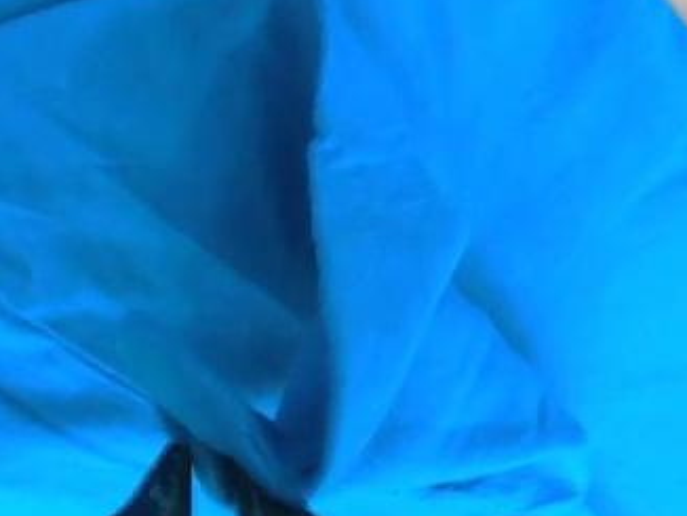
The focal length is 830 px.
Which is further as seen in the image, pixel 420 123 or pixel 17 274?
pixel 420 123

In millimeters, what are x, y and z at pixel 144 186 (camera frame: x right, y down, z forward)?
(-36, -13, 148)

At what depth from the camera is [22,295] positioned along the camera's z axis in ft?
0.48

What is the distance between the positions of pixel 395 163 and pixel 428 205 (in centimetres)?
1.2

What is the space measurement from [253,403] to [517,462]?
0.269 ft

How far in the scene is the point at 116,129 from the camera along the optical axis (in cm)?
14.1

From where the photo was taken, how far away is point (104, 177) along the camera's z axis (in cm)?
14.4

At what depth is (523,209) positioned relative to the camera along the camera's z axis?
0.19 meters

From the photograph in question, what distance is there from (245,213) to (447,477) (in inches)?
3.42

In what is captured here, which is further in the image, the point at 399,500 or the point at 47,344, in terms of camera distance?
the point at 399,500

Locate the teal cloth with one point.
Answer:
(216,468)

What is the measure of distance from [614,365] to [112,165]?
0.16m

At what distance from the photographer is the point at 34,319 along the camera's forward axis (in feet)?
0.49

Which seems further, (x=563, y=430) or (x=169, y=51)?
(x=563, y=430)

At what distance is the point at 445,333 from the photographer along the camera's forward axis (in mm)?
192

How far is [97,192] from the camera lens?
0.476 ft

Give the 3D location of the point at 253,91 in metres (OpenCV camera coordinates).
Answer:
(-0.016, -0.029, 0.148)

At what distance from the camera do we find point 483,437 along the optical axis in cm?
20.3
